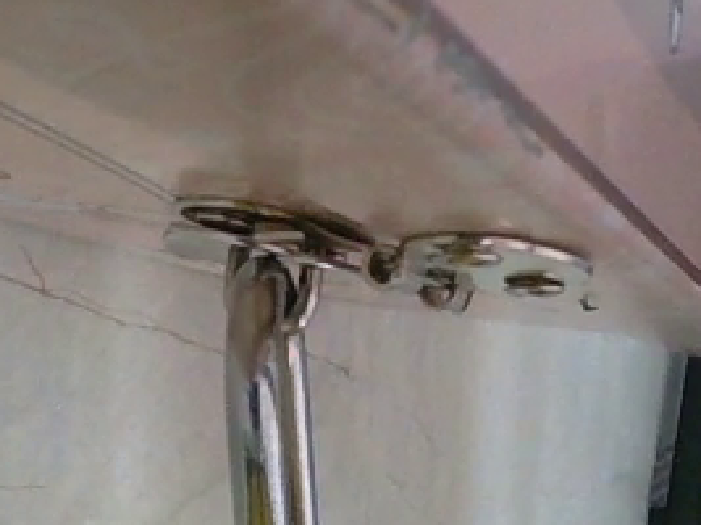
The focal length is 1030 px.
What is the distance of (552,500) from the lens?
1.250 ft

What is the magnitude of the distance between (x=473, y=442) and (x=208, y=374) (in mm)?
140

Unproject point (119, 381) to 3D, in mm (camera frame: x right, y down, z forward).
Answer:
(-36, 19, 158)

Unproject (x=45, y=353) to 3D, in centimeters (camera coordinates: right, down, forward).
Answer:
(-4.3, 1.3, 14.4)

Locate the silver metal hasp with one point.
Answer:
[371, 248]

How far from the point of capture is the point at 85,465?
153 millimetres

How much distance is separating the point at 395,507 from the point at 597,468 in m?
0.202

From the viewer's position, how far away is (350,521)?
0.768ft

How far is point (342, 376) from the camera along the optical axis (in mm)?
226

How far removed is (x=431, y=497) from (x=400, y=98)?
0.771 ft

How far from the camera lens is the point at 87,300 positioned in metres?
0.151

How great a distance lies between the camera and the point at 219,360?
0.183 metres

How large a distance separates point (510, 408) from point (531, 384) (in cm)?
2.1

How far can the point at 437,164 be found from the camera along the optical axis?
2.53 inches

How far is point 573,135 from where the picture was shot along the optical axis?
6.9 cm
